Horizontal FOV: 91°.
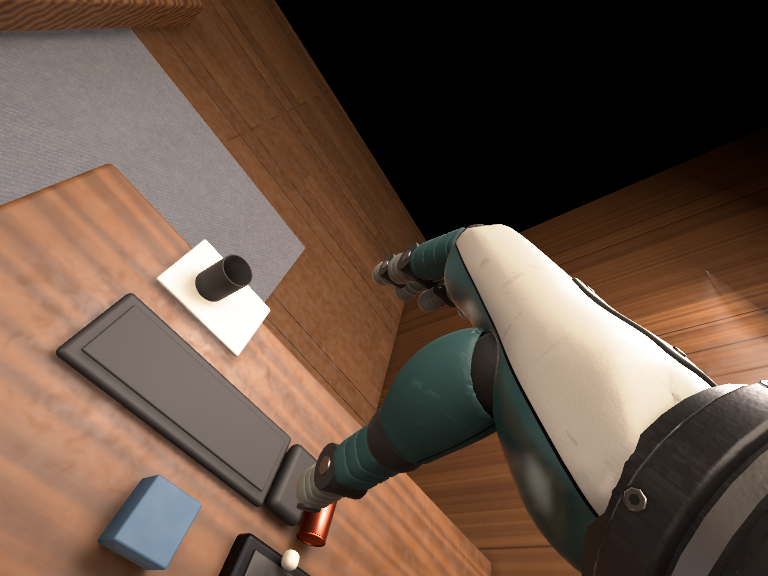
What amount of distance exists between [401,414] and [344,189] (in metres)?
3.203

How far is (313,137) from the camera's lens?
3.050 m

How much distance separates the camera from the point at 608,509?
62mm

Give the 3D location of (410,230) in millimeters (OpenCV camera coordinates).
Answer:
(290, -629, 4129)

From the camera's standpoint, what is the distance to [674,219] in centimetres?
224.3

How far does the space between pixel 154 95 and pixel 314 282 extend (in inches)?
49.15

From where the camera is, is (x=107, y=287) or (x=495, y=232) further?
(x=107, y=287)

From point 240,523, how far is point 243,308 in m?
0.418

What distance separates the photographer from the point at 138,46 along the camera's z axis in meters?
1.854

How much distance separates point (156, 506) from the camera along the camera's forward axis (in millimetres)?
542

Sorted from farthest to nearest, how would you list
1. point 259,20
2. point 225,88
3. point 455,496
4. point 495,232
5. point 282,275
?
point 259,20 → point 225,88 → point 282,275 → point 455,496 → point 495,232

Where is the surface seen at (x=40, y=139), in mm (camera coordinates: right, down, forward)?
(-1212, -524, 1333)

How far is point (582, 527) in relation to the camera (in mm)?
65

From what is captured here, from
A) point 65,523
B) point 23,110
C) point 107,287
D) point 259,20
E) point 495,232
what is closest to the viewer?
point 495,232

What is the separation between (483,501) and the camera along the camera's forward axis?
158.7 centimetres

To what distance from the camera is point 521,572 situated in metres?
1.320

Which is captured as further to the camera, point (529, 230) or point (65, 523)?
point (529, 230)

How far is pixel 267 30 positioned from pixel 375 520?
11.537 feet

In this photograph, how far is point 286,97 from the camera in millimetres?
2920

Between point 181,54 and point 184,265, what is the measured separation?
1988 millimetres

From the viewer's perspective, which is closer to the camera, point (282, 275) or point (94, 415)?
point (94, 415)

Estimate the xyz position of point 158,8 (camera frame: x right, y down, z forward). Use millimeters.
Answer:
(-1075, -1333, 1801)

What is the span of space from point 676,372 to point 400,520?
1.170 metres
